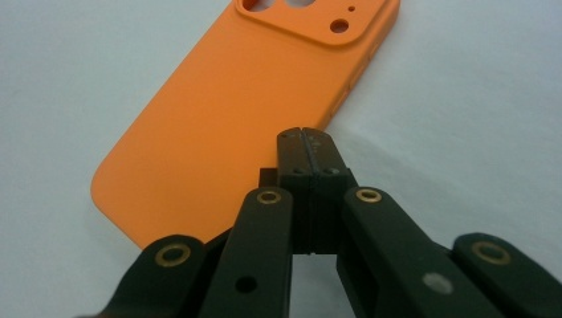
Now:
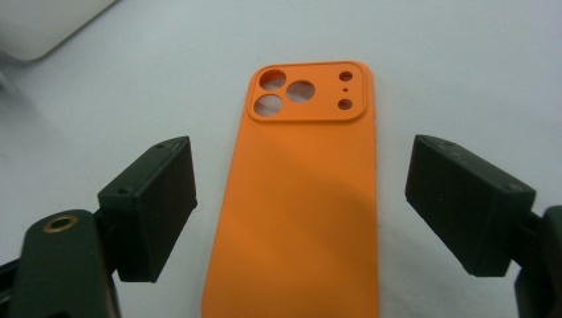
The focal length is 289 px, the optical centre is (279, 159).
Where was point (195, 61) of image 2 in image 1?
out of view
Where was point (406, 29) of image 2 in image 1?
out of view
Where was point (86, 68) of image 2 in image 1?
out of view
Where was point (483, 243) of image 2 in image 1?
on the gripper
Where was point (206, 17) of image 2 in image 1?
out of view
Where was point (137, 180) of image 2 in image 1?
on the gripper
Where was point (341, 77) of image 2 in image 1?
out of view
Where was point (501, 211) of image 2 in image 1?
on the gripper
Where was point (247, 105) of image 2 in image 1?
out of view
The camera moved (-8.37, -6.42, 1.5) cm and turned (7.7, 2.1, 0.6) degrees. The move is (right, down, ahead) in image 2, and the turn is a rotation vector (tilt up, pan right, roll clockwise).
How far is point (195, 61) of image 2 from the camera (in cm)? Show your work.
Same point in image 1: out of view, so can't triangulate
Depth by eye ≈ 21.3 cm
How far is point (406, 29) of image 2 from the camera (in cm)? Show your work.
Same point in image 1: out of view, so can't triangulate
Depth by eye ≈ 18.7 cm
